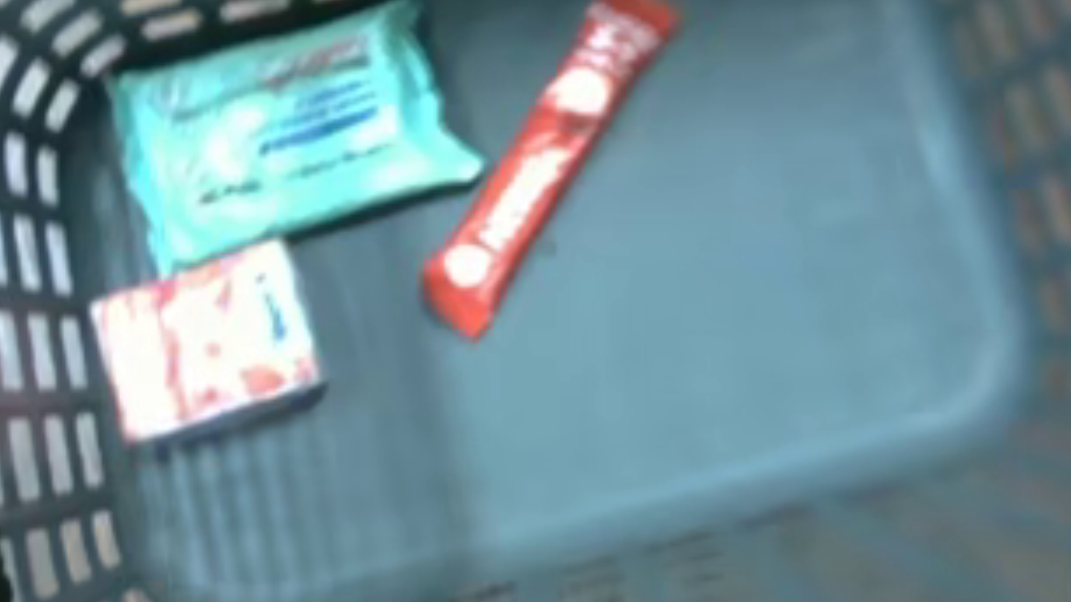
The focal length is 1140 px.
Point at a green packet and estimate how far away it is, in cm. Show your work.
Pixel: (281, 131)
Edge pixels: (127, 179), (432, 86)
Apparent size = sqrt((432 - 127)^2 + (179 - 86)^2) = 319 px
Physical size ≈ 12.1 cm
Distance from the camera = focal length * physical size / apparent size = 1140 * 12.1 / 319 = 43.2 cm
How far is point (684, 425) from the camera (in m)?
0.44
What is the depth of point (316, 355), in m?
0.43
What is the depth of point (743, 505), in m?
0.43
